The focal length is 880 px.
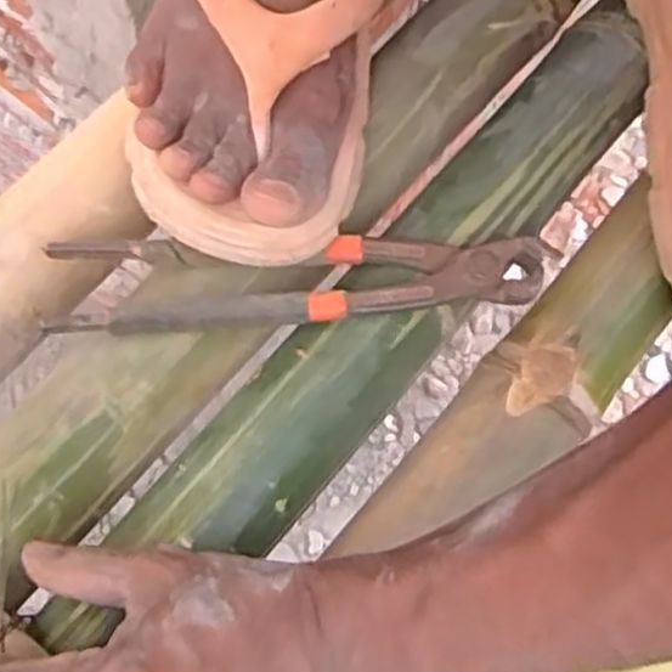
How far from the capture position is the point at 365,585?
297 mm

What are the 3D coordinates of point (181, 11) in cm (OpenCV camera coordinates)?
(-7.1, -14.9, 39.8)

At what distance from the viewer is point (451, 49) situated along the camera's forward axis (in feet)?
1.457

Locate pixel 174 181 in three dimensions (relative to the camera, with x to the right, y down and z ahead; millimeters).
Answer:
(-70, -67, 378)

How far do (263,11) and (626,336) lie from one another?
0.220 metres

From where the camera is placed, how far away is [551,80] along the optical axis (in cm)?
43.9

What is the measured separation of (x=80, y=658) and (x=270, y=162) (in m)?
0.208

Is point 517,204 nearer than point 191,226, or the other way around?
point 191,226

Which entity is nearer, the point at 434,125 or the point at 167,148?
the point at 167,148

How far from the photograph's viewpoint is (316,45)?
371 mm

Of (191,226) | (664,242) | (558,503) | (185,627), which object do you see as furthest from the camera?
(664,242)

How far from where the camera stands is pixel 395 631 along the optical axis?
28.9 centimetres

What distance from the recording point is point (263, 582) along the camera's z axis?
0.315 metres

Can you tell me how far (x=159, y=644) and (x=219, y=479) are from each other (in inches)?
3.63

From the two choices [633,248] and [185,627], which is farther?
[633,248]

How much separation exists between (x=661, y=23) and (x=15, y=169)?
1.218 metres

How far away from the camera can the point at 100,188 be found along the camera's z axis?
41.8 cm

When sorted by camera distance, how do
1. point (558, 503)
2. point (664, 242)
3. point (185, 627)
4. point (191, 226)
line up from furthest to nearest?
point (664, 242) > point (191, 226) > point (185, 627) > point (558, 503)

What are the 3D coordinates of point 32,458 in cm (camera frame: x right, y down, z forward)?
(-13.0, 5.2, 37.7)

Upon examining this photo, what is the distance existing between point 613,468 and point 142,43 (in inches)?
10.95

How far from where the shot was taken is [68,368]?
394mm

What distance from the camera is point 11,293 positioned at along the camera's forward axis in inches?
15.91

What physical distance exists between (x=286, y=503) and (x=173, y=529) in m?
0.049
